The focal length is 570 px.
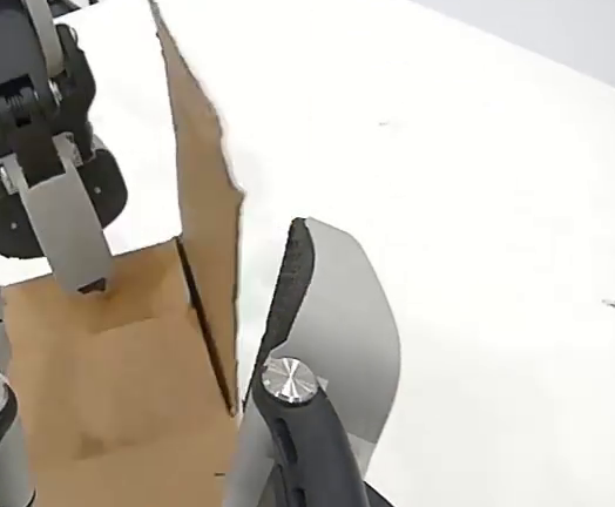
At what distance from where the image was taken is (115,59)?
1.613 ft

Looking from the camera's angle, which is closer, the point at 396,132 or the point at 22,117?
the point at 22,117

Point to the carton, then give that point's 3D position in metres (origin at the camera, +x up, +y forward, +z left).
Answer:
[119, 396], at (-0.043, 0.161, 0.057)

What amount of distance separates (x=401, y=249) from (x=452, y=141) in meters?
0.102

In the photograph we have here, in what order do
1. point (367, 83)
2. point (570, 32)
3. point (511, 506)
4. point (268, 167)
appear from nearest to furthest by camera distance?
point (511, 506) → point (268, 167) → point (367, 83) → point (570, 32)

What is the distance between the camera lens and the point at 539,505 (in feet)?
0.767

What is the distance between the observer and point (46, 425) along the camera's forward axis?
156 millimetres

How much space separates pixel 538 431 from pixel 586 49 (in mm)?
1723

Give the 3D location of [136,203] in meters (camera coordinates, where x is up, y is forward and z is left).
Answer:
(0.031, 0.353, 0.113)

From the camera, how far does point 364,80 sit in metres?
0.444

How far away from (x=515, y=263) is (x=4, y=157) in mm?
256

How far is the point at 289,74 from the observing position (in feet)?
1.499

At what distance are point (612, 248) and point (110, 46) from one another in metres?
0.426

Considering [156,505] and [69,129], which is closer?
[69,129]

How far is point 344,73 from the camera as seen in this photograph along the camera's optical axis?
1.487 ft

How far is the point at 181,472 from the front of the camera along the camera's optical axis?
0.183 meters

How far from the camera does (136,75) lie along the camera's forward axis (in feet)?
1.539

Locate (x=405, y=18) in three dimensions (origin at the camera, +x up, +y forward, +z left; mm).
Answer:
(196, 508, -75)
